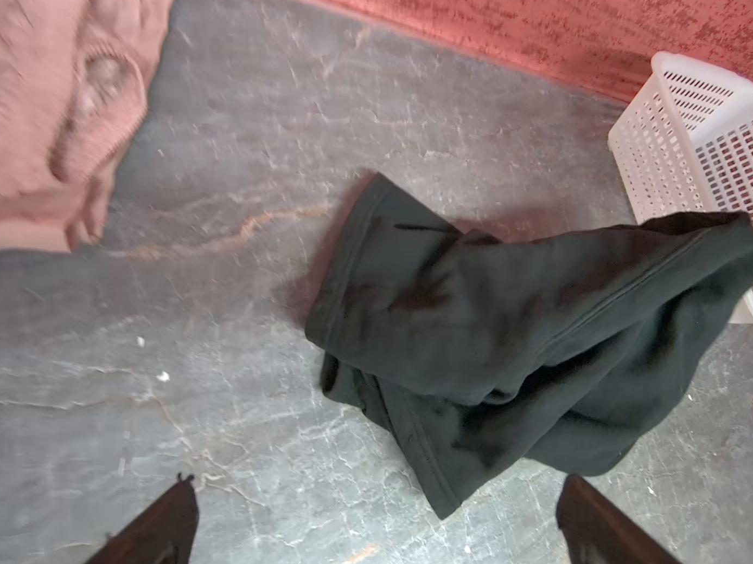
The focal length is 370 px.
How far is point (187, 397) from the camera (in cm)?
26.4
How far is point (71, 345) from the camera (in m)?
0.25
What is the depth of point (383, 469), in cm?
29.8
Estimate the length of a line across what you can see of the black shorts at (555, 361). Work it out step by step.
Physical span ≈ 32.5 cm
Endpoints: (305, 335), (692, 376)
Span in the image = sqrt((692 - 305)^2 + (376 - 335)^2) = 389 px
